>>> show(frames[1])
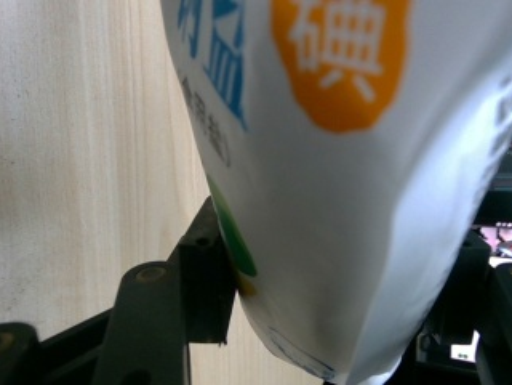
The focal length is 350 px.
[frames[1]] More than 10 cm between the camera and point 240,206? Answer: No
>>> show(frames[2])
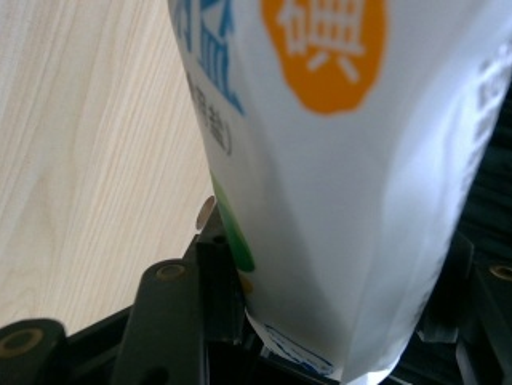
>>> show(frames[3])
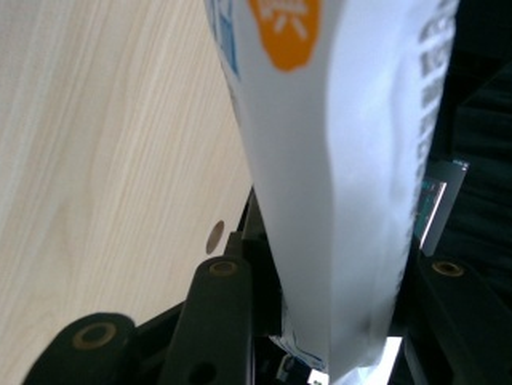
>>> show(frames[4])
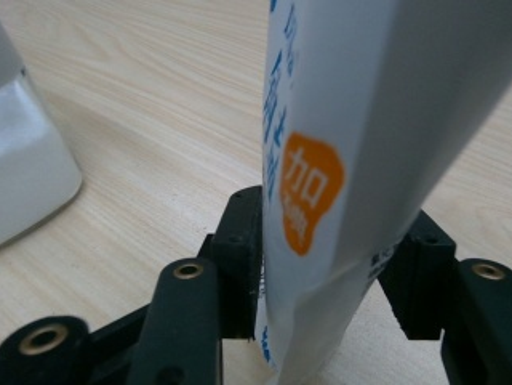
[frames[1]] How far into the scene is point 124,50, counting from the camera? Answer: In camera coordinates, point 124,50 has a depth of 18.1 cm.
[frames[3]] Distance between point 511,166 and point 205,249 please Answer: Measured point to point, point 511,166 and point 205,249 are 164.8 cm apart.
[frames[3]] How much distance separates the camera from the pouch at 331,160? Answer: The camera sees the pouch at 331,160 at a depth of 4.8 cm.
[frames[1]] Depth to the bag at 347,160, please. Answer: The z-distance from the camera to the bag at 347,160 is 4.4 cm.
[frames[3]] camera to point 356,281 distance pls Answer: From where the picture was taken, point 356,281 is about 6.2 cm away.
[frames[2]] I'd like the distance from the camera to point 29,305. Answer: The scene depth at point 29,305 is 23.0 cm.
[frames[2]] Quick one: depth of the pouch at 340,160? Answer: The camera is separated from the pouch at 340,160 by 5.0 cm.
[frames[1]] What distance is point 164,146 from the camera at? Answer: Point 164,146 appears at a camera distance of 20.8 cm.
